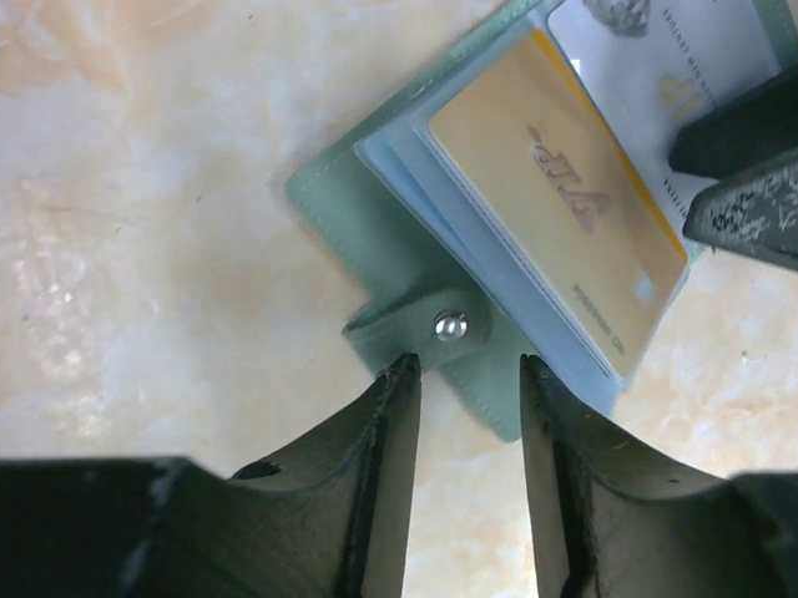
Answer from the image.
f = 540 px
False or true: from the camera, it is false that the gold card at (520, 131) is left of the white VIP card at (667, 56)?
Options: true | false
false
Suppose someone rolled the gold card at (520, 131) directly at the white VIP card at (667, 56). Would it head toward the right or left of the photo?
Options: left | right
right
